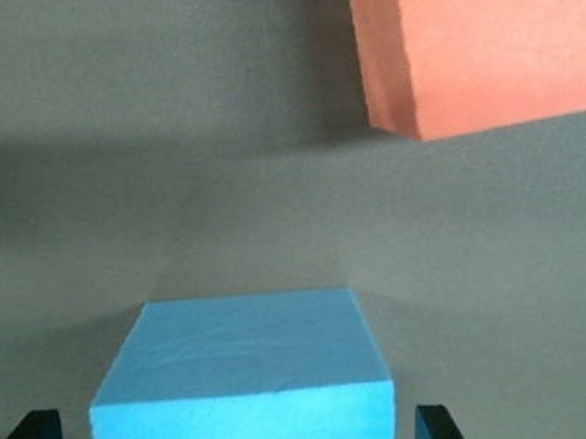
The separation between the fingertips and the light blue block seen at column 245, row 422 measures 4.6 cm.
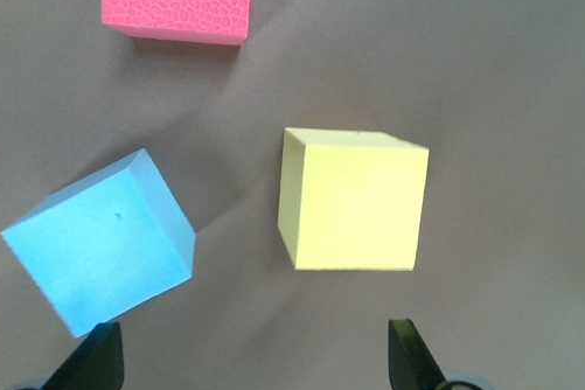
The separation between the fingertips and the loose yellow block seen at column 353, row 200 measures 7.7 cm.
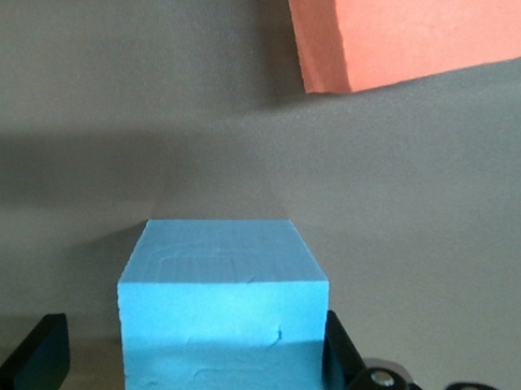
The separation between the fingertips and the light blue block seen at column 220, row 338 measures 4.2 cm.
